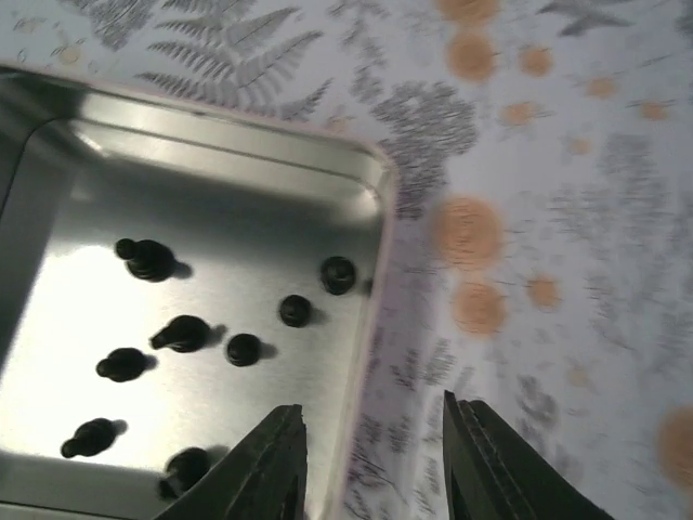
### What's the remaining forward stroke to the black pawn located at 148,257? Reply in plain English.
Ignoring sideways offset, the black pawn located at 148,257 is ahead of the fingertips along the tool axis by 11.8 centimetres.

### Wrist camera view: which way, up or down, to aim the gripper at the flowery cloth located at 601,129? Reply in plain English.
To be aimed dead at the flowery cloth located at 601,129, I should move in my camera view up.

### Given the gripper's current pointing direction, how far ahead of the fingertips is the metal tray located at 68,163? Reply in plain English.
Along the tool axis, the metal tray located at 68,163 sits beyond the tool tip by 15.3 centimetres.

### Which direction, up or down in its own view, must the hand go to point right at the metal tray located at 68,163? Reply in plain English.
In image space, the end effector points at the metal tray located at 68,163 after moving up.

